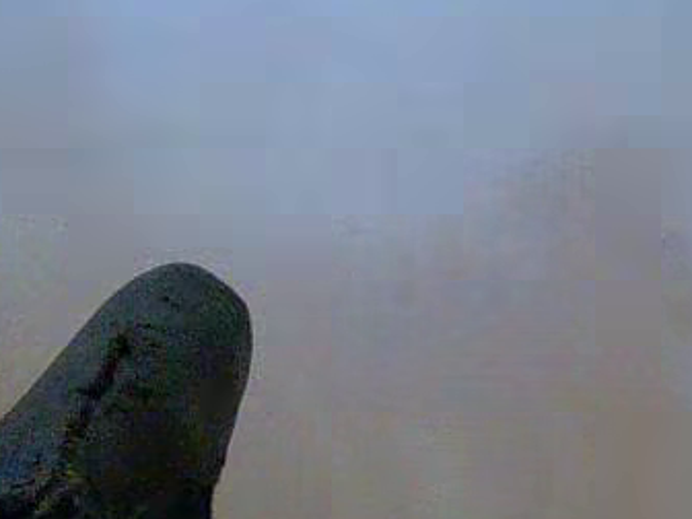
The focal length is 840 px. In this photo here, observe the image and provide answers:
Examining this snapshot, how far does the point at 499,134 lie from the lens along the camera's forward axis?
32.2 centimetres

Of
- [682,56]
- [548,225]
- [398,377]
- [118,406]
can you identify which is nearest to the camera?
[118,406]

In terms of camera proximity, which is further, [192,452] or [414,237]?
[414,237]

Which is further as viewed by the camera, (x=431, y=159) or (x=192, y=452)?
(x=431, y=159)

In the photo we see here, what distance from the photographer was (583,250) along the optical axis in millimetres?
350

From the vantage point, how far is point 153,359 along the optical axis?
0.271 ft

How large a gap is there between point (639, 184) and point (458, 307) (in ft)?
0.37

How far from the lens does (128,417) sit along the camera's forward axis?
7.6cm

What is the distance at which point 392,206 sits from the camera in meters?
0.36

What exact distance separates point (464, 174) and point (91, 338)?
0.27m

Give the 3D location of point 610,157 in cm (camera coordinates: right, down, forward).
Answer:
(10.1, -3.9, 31.4)

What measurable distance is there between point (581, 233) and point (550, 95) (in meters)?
0.07

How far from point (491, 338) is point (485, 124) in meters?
0.12

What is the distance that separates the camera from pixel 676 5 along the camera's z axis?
10.46 inches

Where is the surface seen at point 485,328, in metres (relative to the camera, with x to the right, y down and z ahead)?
(0.067, 0.033, 0.401)

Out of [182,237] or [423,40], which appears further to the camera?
[182,237]

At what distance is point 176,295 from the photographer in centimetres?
9.6

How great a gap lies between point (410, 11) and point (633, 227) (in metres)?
0.13

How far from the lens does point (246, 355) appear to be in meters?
0.10

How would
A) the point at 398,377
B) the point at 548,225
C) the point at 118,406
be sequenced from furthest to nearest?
the point at 398,377
the point at 548,225
the point at 118,406

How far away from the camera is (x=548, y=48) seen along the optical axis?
0.29 metres

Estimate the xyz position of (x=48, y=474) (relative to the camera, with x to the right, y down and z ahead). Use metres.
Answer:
(-0.022, 0.016, 0.068)

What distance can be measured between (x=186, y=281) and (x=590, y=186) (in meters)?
0.26
